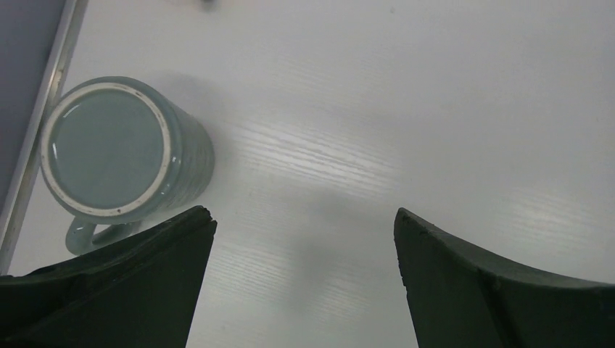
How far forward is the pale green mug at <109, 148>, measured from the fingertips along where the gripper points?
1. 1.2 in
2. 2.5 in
2.

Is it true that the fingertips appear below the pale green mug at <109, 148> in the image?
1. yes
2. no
1.

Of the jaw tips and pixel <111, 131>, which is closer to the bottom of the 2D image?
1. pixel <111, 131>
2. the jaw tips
2.

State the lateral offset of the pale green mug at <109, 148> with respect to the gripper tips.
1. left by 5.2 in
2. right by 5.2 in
1.

